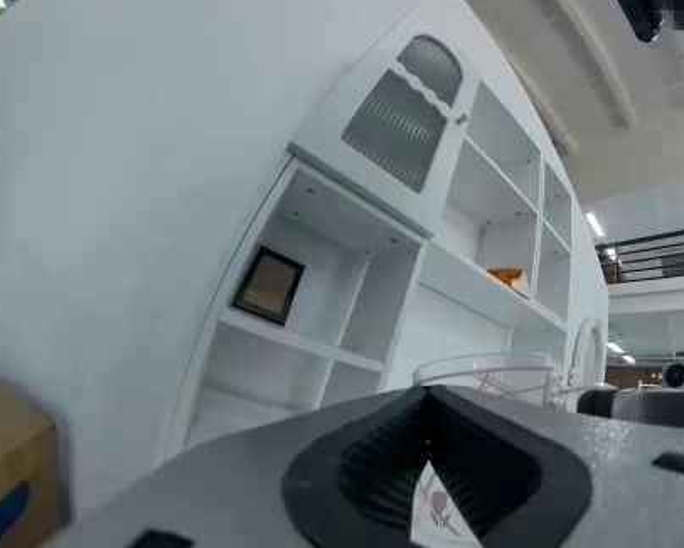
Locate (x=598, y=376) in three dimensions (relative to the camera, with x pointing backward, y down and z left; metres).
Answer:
(-1.203, 0.834, -1.846)

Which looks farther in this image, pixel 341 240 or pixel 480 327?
pixel 480 327

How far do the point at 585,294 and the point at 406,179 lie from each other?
68.01 inches

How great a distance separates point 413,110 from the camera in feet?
1.565

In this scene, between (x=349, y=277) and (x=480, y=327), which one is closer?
(x=349, y=277)

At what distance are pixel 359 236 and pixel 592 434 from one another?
524 mm

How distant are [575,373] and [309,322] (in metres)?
1.521

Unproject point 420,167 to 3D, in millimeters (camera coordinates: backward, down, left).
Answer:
(-466, -214, -148)

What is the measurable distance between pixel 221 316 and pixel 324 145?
11.37 inches

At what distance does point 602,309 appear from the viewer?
4.495 feet

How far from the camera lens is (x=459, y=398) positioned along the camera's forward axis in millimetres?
87

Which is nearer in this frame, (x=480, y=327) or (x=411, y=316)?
(x=411, y=316)

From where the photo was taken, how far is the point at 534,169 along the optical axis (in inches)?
27.58

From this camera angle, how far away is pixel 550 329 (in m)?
0.681

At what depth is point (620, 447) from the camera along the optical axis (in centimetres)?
2.9

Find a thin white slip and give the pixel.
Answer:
[445,516]

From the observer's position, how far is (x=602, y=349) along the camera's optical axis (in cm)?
121.4

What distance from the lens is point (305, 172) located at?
1.297 ft
